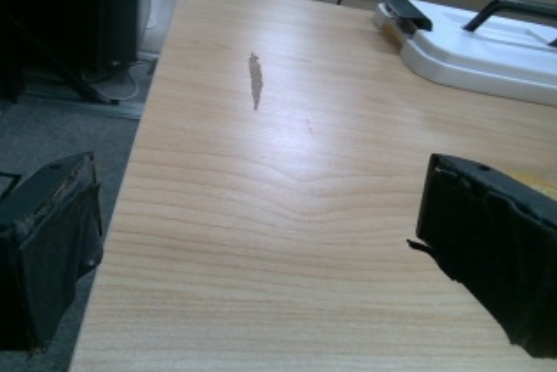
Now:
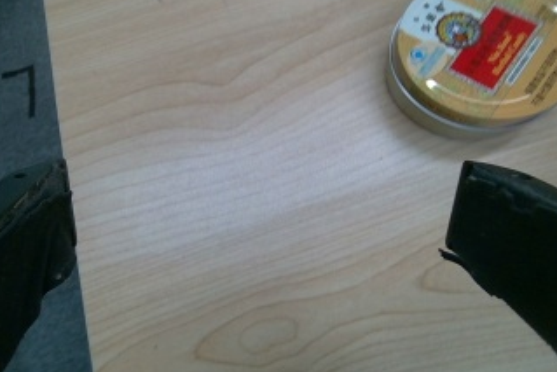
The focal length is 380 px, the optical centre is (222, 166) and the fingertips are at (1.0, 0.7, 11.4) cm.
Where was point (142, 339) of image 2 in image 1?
out of view
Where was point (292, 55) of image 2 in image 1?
[367, 184]
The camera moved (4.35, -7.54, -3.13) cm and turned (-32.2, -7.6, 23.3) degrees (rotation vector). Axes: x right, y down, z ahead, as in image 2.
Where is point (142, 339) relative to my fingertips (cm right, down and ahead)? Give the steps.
In image 1: out of view, so can't triangulate
Depth by eye ≈ 16.3 cm
Right of the camera = (x − centre x) × depth ÷ focal length = (142 − 222) × 16.3 ÷ 380 = -3.4 cm
Down from the camera = (y − centre y) × depth ÷ focal length = (339 − 166) × 16.3 ÷ 380 = 7.4 cm
From the fingertips = (right, down, depth) − fingertips = (-3.4, 7.4, 16.3) − (1.0, 0.7, 11.4) = (-4.4, 6.7, 4.9) cm
If I closed now, would that point be between the fingertips? no
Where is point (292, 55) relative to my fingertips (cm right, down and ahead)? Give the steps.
In image 1: (367, 184)
Lens distortion: small
With the camera's turn undone = (367, 184) rotated by (32.2, 7.6, -23.3) degrees = (408, -145)
Disparity in y = -145 − 55 = -200 px
Pixels from centre = -145 − 166 = -311 px
Depth = (focal length × move down − pixels from centre × move ahead) ÷ disparity = (380 × (-7.54) − (-311) × (-3.13)) ÷ (-200) = (-2865.2 − 973.43) ÷ (-200) = -3838.63 ÷ (-200) = 19.2 cm
Right of the camera = (x − centre x) × depth ÷ focal length = (292 − 222) × 19.2 ÷ 380 = 3.5 cm
Down from the camera = (y − centre y) × depth ÷ focal length = (55 − 166) × 19.2 ÷ 380 = -5.6 cm
From the fingertips = (right, down, depth) − fingertips = (3.5, -5.6, 19.2) − (1.0, 0.7, 11.4) = (2.5, -6.3, 7.8) cm
If I closed now, would that point be between the fingertips? no
